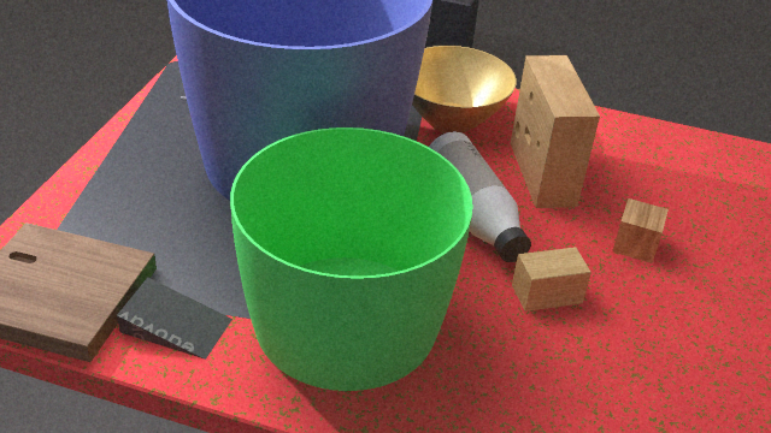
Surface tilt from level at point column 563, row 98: 0 deg
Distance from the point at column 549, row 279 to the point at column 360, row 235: 17 cm
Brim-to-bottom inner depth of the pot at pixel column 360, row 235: 13 cm
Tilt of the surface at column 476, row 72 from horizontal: 59 deg
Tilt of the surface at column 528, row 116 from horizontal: 90 deg
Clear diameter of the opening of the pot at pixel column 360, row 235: 17 cm
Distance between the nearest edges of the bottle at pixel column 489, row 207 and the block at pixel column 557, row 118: 4 cm
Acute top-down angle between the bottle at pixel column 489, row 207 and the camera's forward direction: 23 deg
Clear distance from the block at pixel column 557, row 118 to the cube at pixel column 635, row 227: 5 cm
